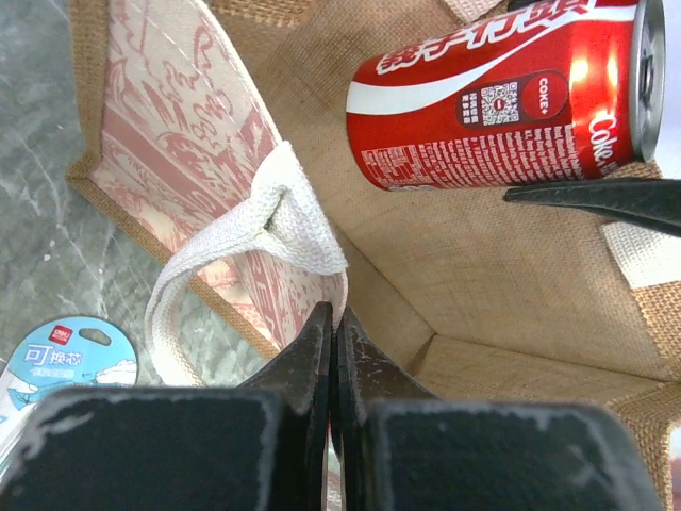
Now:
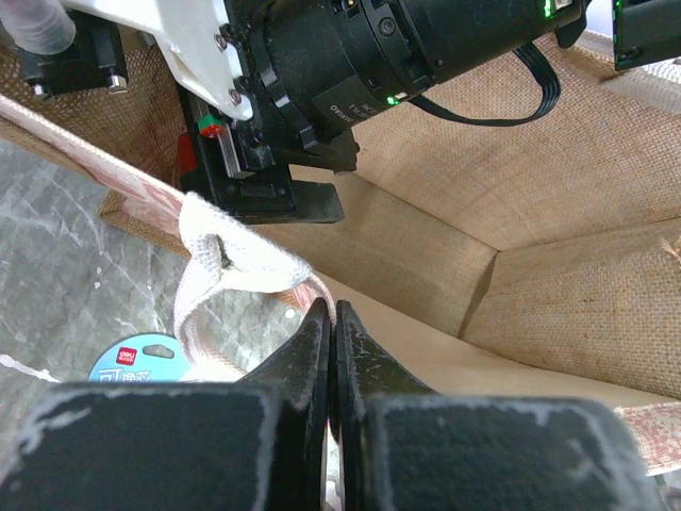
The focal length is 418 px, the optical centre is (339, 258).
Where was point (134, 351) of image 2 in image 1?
[70, 332]
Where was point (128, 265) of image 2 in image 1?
[83, 244]
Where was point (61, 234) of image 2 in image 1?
[20, 199]
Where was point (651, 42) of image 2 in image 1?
moved
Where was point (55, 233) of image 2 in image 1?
[15, 197]
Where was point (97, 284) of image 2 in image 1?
[47, 257]
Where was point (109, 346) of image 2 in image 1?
[44, 321]
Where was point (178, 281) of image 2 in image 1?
[131, 270]
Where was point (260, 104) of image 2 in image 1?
moved
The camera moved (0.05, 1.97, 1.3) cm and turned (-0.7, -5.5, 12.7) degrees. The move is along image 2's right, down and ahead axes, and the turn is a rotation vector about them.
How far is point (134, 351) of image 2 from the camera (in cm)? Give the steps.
In image 1: (70, 332)
Lens distortion: small
With the camera's turn undone = (70, 332) rotated by (0.7, 5.5, -12.7) degrees = (144, 373)
Parallax in y = 373 - 351 = 22 px
Pixels from centre = 373 - 258 = 115 px
Depth = (focal length · move down - pixels from centre · move ahead) / parallax = (418 · 1.97 - 115 · 1.3) / 22 = (823.46 - 149.5) / 22 = 673.96 / 22 = 30.6 cm
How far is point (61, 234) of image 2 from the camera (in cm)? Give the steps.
In image 1: (20, 199)
Lens distortion: small
With the camera's turn undone = (20, 199) rotated by (0.7, 5.5, -12.7) degrees = (74, 261)
Parallax in y = 261 - 234 = 27 px
Pixels from centre = 261 - 258 = 3 px
Depth = (focal length · move down - pixels from centre · move ahead) / parallax = (418 · 1.97 - 3 · 1.3) / 27 = (823.46 - 3.9) / 27 = 819.56 / 27 = 30.4 cm
